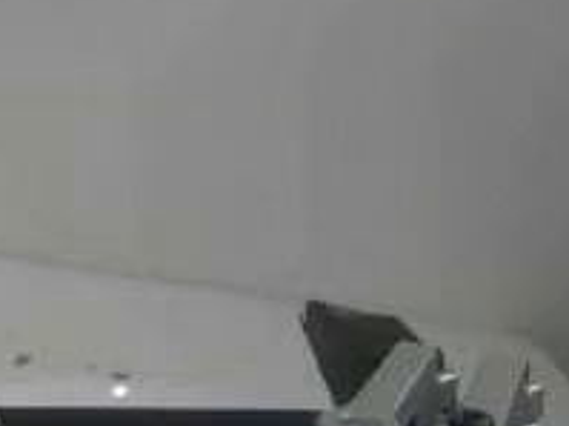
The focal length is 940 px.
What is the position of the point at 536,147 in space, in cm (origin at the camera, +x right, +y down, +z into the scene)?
(15.9, -4.5, 65.9)

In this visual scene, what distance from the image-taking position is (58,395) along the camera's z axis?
1.633ft

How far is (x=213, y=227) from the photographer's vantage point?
2.180 ft

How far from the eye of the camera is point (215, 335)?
0.624m

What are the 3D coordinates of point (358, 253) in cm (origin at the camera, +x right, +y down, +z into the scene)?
(4.7, 2.6, 67.6)

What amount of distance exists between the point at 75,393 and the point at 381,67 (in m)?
0.291

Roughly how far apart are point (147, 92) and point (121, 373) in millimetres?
194

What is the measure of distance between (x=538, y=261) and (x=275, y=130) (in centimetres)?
19.7

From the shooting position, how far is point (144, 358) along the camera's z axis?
0.567m

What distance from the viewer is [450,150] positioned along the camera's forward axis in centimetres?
65.6

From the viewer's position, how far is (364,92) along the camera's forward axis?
0.640 metres

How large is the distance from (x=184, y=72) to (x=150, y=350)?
185 millimetres

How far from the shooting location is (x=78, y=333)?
0.574 metres

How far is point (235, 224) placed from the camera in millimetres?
665

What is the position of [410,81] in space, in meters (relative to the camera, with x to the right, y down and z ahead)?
(0.079, -0.087, 0.639)

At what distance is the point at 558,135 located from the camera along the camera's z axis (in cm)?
65.7
